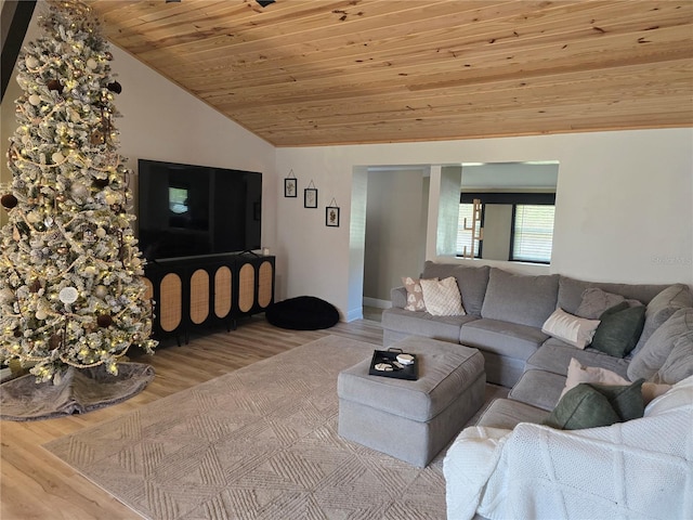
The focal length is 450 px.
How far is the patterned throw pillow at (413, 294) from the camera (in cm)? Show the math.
Opposite edges: (410, 277), (413, 311)
Real size ≈ 34.6 cm
Size in pixels = √((413 - 410)² + (311 - 277)²) = 34 px
Distance from the camera = focal length · real size / size in pixels = 450 · 34.6 / 34 = 457.9 cm
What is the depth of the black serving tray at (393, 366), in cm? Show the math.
Opposite edges: (370, 361), (418, 368)
Real size ≈ 30.2 cm
Size in pixels = √((418 - 370)² + (368 - 361)²) = 49 px
Distance from the camera = focal length · real size / size in pixels = 450 · 30.2 / 49 = 277.3 cm
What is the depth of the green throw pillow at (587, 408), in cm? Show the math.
Opposite edges: (544, 420), (643, 415)
Real size ≈ 37.2 cm
Size in pixels = √((643 - 544)² + (420 - 415)²) = 99 px
Distance from the camera = focal length · real size / size in pixels = 450 · 37.2 / 99 = 169.1 cm
